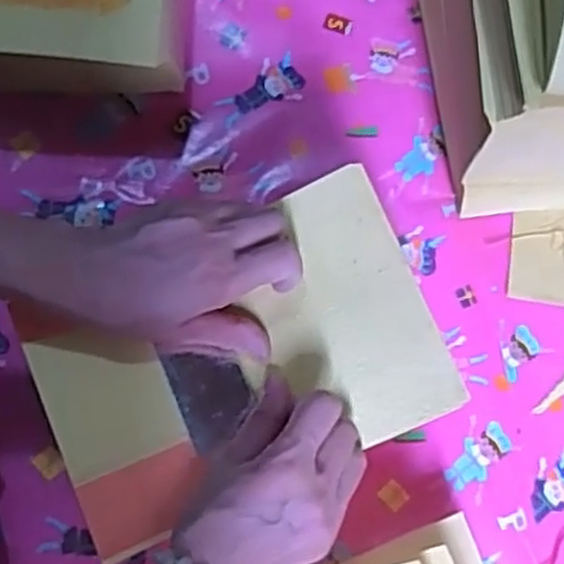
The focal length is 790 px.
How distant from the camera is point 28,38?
0.543 meters

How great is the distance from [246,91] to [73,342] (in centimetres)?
28.5

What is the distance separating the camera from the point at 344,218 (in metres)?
0.471

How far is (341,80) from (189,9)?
0.139 m

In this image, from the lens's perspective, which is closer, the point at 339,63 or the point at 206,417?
the point at 206,417

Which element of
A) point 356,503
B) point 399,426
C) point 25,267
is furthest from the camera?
point 356,503

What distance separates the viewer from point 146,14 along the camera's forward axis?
0.547 meters

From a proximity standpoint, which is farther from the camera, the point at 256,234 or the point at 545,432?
the point at 545,432

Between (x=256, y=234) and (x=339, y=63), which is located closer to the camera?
(x=256, y=234)

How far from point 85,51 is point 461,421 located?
38.9 centimetres

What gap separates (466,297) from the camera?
62.3 centimetres

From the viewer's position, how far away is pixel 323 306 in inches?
18.53

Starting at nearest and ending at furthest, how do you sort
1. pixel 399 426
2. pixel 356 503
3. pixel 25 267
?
pixel 25 267, pixel 399 426, pixel 356 503

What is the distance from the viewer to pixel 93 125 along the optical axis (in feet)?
2.095

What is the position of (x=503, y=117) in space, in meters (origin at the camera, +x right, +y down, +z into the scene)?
(0.138, -0.102, 0.477)

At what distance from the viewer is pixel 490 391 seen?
2.010ft

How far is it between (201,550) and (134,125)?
36.1 cm

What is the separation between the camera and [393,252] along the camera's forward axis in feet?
1.521

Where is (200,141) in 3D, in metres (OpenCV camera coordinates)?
(-0.065, -0.114, 0.642)

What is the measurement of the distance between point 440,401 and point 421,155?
257 millimetres

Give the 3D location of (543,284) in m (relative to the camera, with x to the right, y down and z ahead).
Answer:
(0.214, 0.002, 0.628)

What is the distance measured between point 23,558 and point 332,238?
12.89 inches

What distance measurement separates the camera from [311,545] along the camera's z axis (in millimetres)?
421
